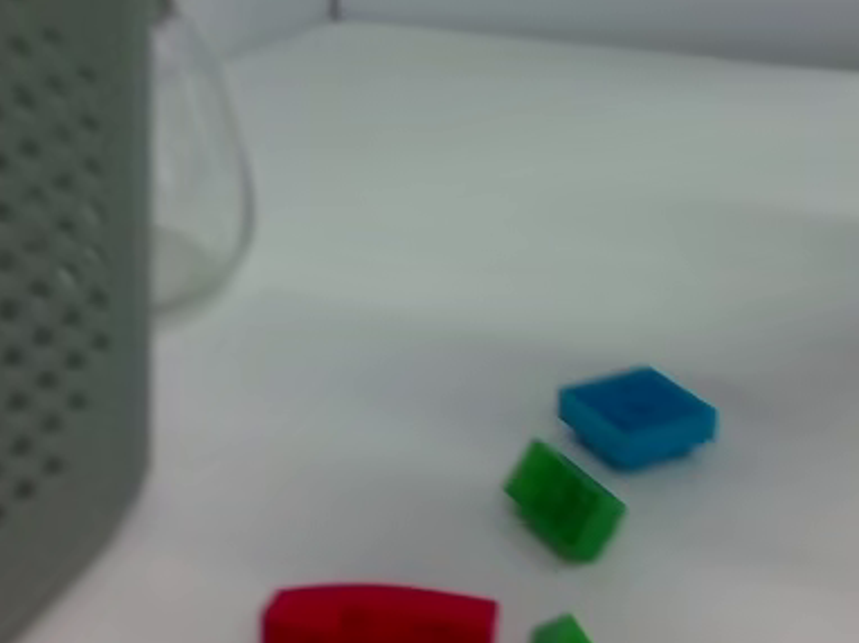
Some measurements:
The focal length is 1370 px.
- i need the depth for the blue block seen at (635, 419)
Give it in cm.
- Looks like 37.0 cm.
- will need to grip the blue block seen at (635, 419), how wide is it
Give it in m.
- Maybe 0.036 m.
